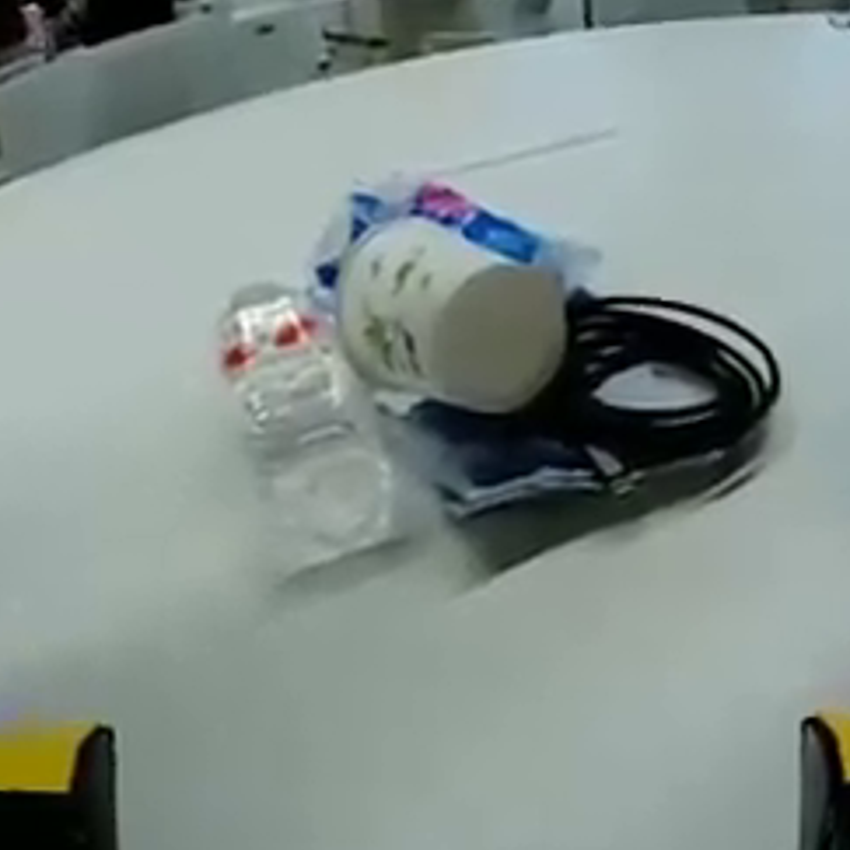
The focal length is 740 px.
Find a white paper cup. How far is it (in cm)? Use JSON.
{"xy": [449, 323], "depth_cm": 24.4}
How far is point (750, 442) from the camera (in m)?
0.295
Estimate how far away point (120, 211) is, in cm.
67.6
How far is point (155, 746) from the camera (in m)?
0.209
